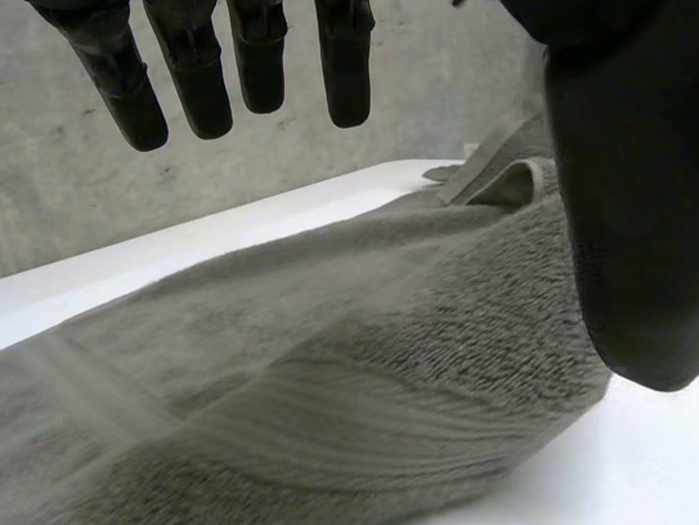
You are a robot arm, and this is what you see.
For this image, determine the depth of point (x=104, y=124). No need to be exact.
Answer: 0.64 metres
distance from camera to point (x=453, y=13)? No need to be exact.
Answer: 1.02 metres
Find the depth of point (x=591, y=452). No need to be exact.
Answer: 0.21 metres
